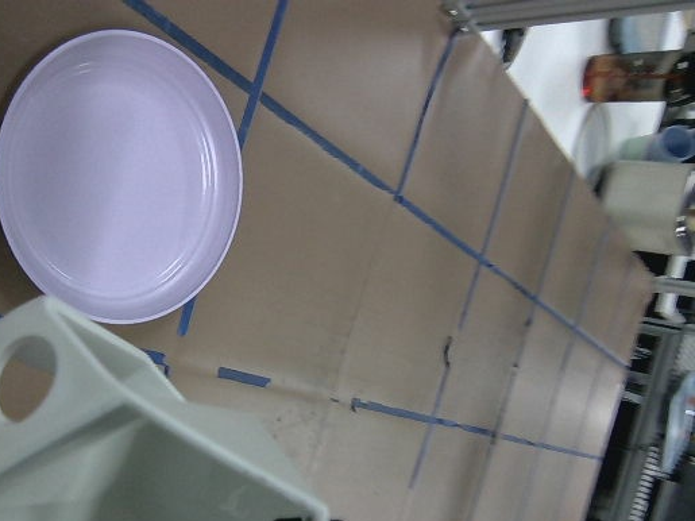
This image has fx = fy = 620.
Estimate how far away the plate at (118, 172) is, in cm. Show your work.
Physical size ≈ 19.3 cm
Opposite edges: (118, 30), (118, 321)
Size in the image = 321 - 30 = 291 px
Depth = focal length * physical size / size in the image = 620 * 19.3 / 291 = 41.1 cm
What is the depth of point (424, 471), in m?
0.903
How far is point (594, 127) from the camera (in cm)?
124.6
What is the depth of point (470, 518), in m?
1.065
